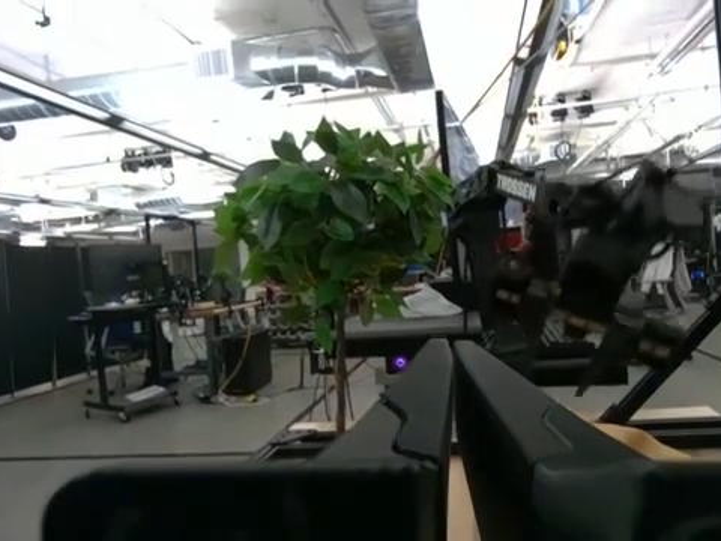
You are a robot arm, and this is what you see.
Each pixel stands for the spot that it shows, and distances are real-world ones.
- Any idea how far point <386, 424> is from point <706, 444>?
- 85.3 centimeters.
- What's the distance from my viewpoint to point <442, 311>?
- 110.3 centimeters.
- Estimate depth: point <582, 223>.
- 52.6 centimeters.
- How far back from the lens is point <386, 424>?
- 6.7 centimeters.
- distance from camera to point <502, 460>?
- 6.6 centimeters.
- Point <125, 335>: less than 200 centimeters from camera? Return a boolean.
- False
